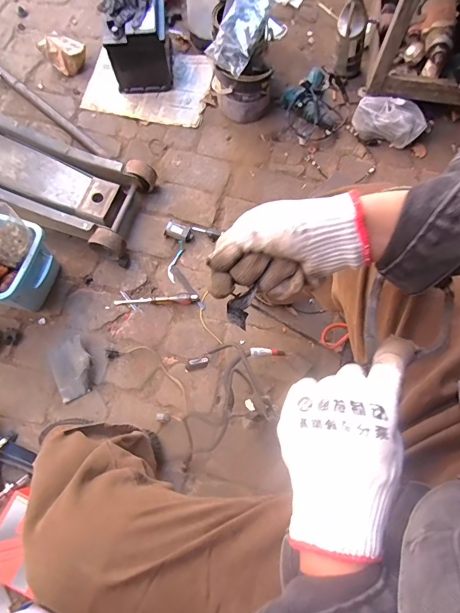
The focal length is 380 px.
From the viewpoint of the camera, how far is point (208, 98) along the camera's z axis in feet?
3.668

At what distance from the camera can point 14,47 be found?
116.5 centimetres

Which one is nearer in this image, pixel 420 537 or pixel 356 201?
pixel 420 537

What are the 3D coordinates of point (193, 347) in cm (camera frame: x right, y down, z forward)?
(-8.9, 10.1, 93.7)

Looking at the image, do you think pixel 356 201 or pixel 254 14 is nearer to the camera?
pixel 356 201

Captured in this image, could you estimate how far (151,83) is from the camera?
1.083 m

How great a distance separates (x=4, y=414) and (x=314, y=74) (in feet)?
3.958

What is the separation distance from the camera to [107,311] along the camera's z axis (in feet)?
3.155

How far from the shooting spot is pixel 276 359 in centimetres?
92.6

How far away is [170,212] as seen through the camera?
1.035 m

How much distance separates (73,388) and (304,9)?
1.317m

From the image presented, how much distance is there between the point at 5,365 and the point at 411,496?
900 mm

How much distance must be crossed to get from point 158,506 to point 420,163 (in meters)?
1.072

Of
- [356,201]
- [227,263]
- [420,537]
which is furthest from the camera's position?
[227,263]

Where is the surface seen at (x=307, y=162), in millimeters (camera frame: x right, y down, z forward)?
(216, -402, 1068)

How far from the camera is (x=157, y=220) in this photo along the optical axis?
3.394 ft

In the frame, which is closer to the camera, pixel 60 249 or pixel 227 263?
pixel 227 263

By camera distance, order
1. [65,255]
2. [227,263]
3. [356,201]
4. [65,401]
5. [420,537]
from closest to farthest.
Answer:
[420,537] → [356,201] → [227,263] → [65,401] → [65,255]

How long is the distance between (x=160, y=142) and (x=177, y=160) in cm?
8.1

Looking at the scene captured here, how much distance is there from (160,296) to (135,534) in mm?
639

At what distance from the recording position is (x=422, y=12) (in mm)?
989

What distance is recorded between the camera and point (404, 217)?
0.973 feet

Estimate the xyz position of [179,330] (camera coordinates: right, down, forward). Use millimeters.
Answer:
(-126, 59, 949)
